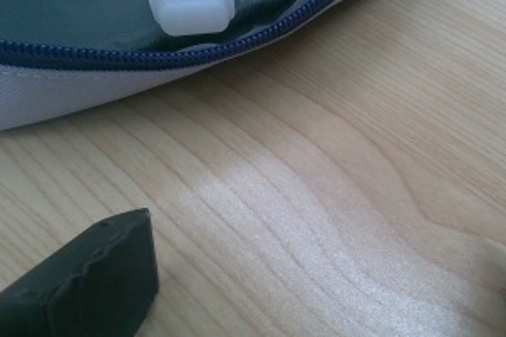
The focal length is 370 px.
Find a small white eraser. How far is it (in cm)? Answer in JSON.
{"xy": [186, 17], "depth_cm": 10.7}
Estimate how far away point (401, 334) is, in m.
0.090
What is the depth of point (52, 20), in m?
0.129
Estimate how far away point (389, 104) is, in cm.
12.3
